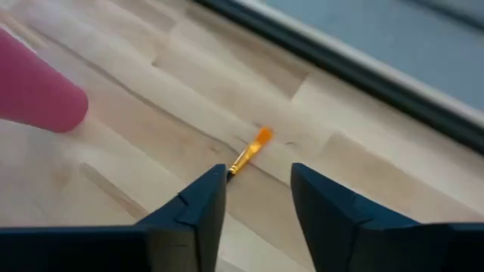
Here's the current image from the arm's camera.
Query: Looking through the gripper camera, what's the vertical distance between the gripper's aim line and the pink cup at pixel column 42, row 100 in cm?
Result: 0.5 centimeters up relative to the gripper axis.
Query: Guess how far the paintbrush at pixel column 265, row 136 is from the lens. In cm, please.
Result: 25.6 centimeters, roughly.
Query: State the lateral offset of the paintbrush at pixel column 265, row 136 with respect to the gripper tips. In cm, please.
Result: From here, 1.4 centimeters to the right.
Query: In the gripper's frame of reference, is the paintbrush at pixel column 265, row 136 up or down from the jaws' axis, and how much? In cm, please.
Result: Move 3.6 centimeters down.
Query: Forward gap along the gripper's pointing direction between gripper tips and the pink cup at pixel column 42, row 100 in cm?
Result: 12.7 centimeters along the approach axis.
